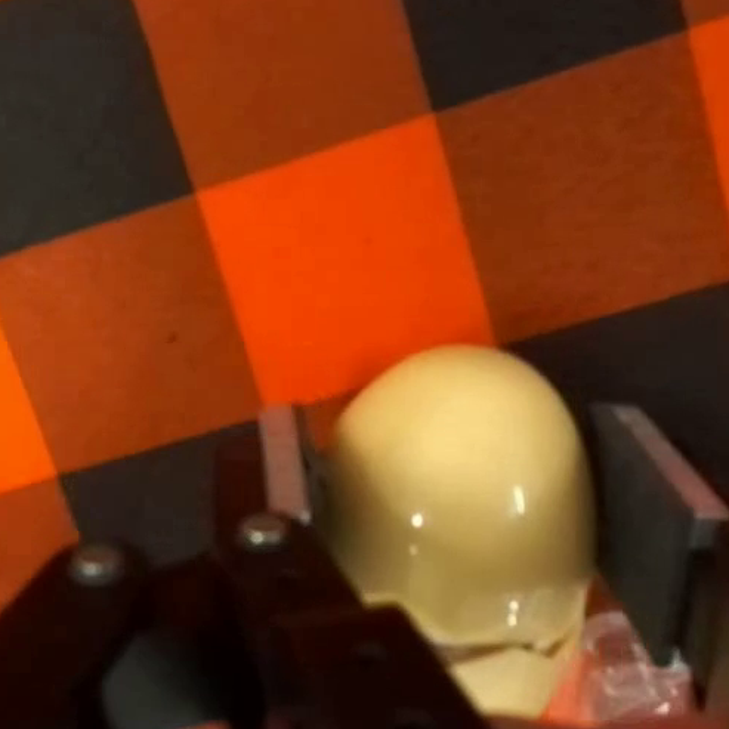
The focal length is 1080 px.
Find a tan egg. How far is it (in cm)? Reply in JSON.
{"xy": [457, 454], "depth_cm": 15.3}
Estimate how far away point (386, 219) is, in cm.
18.1
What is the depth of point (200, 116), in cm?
18.0
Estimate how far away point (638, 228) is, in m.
0.18
